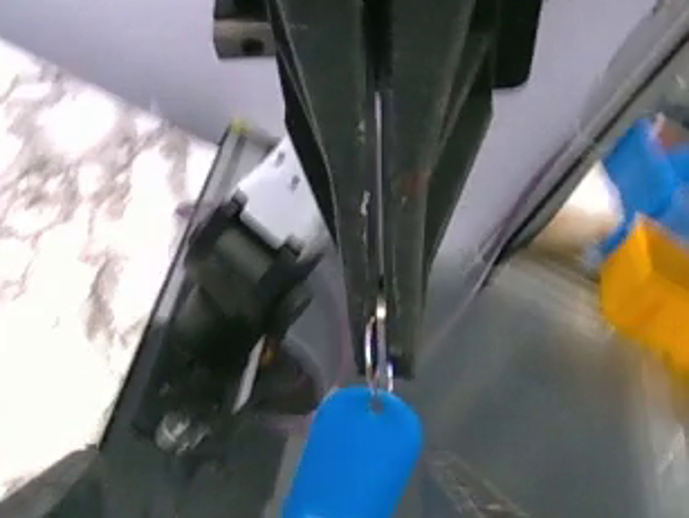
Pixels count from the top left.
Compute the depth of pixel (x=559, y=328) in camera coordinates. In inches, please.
about 37.5 inches
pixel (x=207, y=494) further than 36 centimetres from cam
yes
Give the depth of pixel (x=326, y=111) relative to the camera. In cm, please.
about 17.1 centimetres
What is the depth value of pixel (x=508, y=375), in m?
about 0.851 metres
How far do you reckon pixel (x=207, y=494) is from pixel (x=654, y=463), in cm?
about 49.1 centimetres
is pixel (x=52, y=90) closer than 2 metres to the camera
yes
